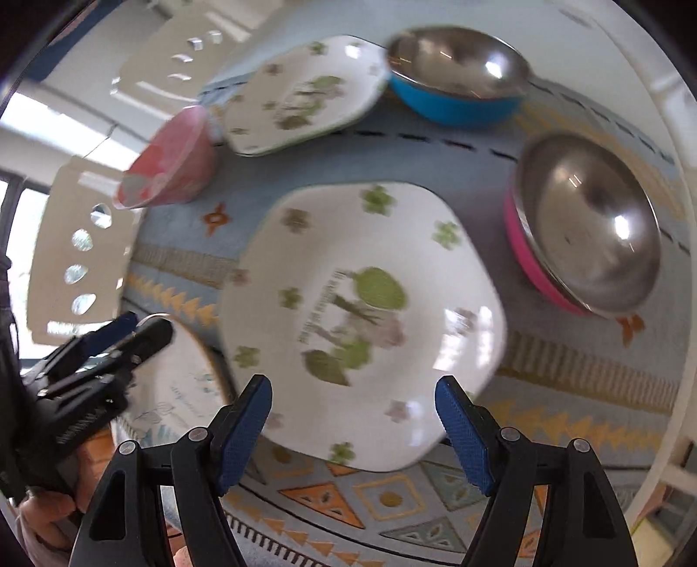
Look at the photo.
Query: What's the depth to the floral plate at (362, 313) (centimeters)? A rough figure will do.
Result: 20 cm
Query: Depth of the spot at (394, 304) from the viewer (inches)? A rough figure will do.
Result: 8 in
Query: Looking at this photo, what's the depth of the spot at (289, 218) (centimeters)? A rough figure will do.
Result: 20 cm
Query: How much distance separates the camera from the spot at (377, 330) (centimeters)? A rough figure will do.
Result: 19 cm
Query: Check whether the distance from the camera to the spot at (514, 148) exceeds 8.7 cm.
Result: Yes
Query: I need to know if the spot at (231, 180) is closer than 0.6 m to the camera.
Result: Yes
